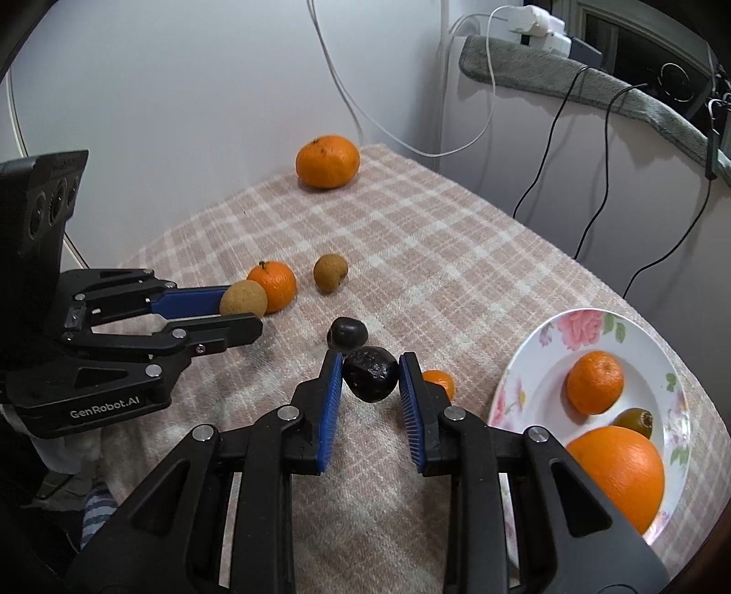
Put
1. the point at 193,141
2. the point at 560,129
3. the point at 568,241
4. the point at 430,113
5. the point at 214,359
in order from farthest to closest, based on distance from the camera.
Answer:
the point at 430,113
the point at 568,241
the point at 560,129
the point at 193,141
the point at 214,359

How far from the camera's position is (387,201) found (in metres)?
0.279

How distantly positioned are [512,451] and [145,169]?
1.227ft

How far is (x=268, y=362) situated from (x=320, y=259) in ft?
0.267

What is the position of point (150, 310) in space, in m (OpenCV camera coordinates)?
(-0.129, 0.014, 0.131)

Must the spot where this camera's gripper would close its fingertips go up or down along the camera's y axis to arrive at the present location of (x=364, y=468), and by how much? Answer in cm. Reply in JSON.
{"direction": "down", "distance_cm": 5.7}

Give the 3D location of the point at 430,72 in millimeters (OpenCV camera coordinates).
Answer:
(106, -368, 368)

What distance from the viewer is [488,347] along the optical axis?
169mm

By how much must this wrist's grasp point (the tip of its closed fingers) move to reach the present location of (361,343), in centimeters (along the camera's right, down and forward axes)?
(-0.5, -0.4, 3.6)

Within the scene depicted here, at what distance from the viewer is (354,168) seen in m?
0.293

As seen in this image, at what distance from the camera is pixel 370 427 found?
0.140m

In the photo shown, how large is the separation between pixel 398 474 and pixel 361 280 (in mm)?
137

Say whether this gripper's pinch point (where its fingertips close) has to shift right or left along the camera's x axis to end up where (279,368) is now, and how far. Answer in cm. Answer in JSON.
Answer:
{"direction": "left", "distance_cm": 5.6}

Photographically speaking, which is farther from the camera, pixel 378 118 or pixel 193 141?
pixel 378 118

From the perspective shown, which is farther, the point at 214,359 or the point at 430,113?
the point at 430,113

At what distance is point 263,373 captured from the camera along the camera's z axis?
0.531ft

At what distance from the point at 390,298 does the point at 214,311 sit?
0.119 m

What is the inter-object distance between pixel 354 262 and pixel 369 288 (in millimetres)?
30

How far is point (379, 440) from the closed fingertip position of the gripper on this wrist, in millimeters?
46

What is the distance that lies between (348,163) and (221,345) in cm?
23.4

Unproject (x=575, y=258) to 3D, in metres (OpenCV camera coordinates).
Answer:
(0.338, -0.048, 0.366)

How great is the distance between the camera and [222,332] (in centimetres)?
12.3

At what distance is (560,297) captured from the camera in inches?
7.55

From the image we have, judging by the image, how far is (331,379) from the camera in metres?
0.098

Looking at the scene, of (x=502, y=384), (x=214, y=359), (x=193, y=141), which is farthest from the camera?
(x=193, y=141)

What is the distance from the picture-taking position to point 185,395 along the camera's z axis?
0.148 m

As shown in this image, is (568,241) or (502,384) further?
(568,241)
